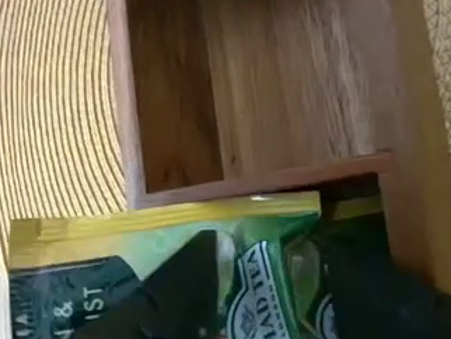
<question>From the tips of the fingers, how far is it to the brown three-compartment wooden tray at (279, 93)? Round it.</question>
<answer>6 centimeters</answer>
